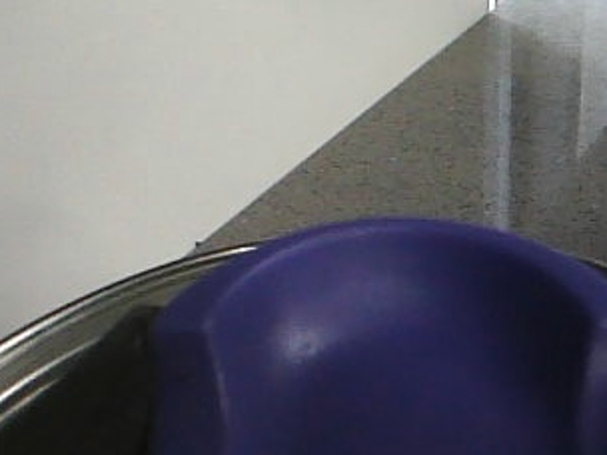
The spot at pixel 188,190 is how far from the camera?

0.506 metres

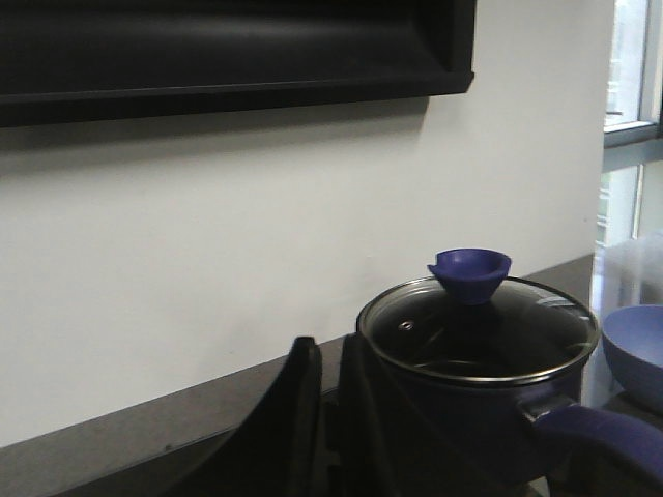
The spot at pixel 255,204 is how far from the camera?

0.556 metres

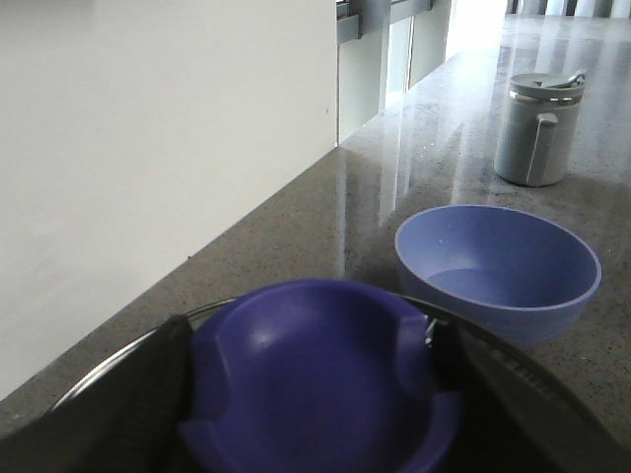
The spot at pixel 613,393 is how far from the camera?

0.333 metres

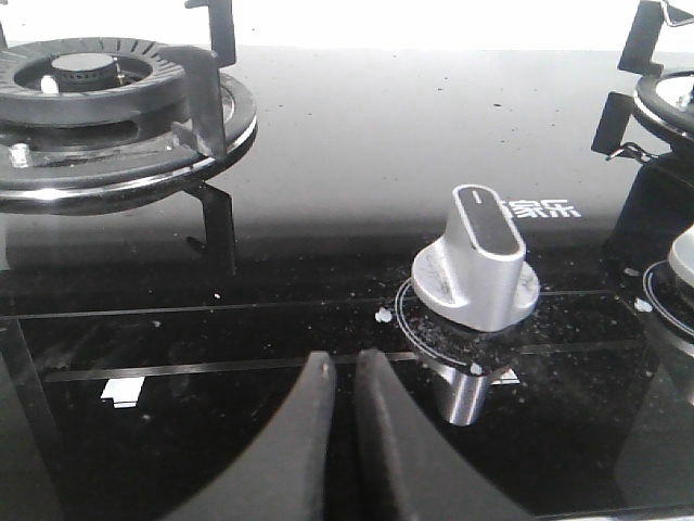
The spot at pixel 22,86 is how far from the camera?

0.285 metres

